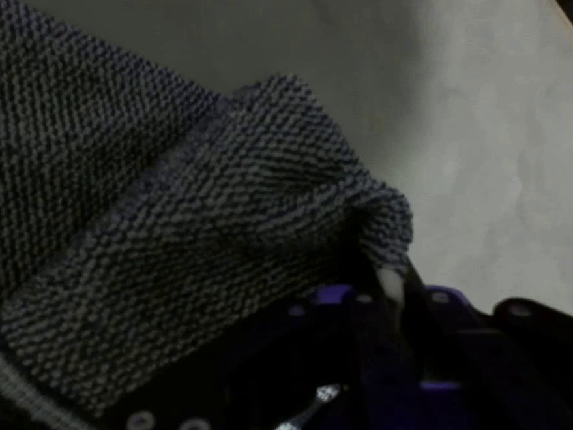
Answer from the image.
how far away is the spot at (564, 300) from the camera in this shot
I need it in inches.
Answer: 13.2
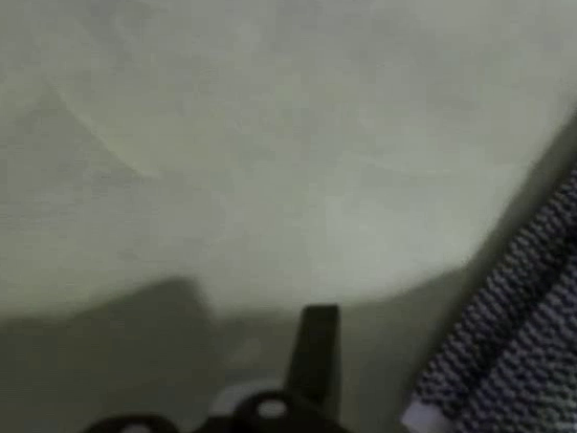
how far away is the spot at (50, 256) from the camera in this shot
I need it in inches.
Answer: 7.6
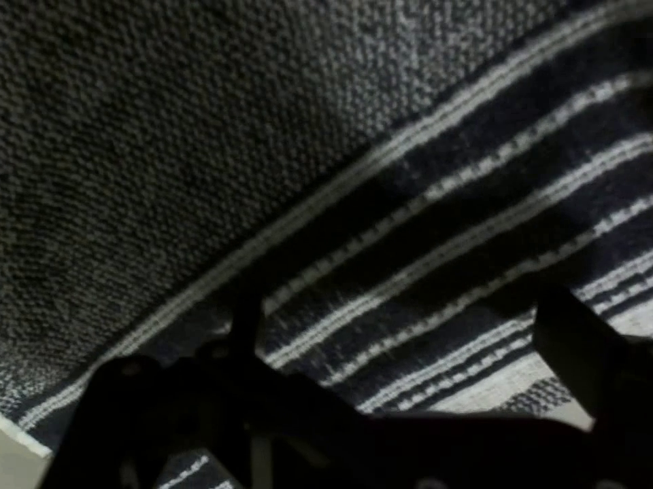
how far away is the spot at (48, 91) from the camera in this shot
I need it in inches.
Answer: 5.7
